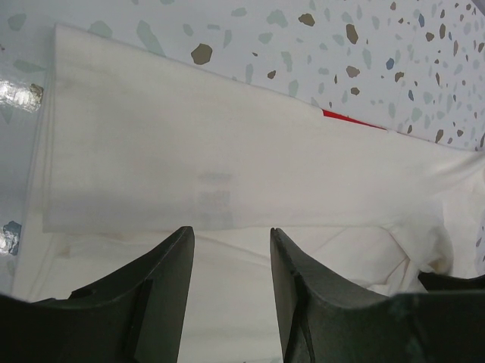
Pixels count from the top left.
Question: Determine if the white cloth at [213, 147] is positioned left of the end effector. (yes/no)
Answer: yes

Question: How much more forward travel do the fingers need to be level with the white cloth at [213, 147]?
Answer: 10.6 cm in the pointing direction.

